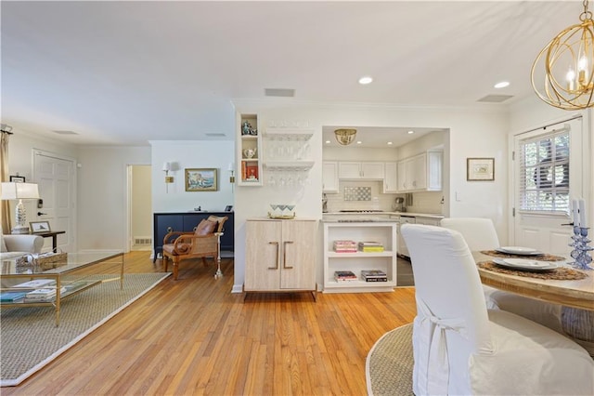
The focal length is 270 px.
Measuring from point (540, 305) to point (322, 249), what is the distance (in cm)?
211

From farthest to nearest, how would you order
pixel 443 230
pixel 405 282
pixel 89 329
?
pixel 405 282, pixel 89 329, pixel 443 230

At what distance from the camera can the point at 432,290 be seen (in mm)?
1403

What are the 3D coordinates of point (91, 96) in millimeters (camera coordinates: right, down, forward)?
(-2452, -1212, 3207)

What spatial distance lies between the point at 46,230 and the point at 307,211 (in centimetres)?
486

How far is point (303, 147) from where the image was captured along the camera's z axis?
3.42 meters

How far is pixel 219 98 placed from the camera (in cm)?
330

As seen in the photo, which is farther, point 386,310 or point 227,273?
point 227,273

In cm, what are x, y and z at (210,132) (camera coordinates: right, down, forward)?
(-160, -121, 496)

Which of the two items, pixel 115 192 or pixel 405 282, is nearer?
pixel 405 282

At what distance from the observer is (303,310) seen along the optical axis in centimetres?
284

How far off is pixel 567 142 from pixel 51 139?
26.6ft

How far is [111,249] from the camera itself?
599cm

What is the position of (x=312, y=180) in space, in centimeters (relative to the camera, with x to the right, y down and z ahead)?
(20, -22, 345)

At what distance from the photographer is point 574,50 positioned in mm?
2268

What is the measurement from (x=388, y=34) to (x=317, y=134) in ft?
5.04

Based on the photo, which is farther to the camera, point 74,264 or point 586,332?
point 74,264

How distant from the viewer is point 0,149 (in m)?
4.27

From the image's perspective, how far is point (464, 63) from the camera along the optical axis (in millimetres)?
2455

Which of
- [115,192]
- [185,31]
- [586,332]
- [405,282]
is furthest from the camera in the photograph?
[115,192]

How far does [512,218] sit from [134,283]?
16.8ft

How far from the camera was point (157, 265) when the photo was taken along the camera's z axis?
4852 millimetres

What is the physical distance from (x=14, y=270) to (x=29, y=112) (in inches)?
95.1
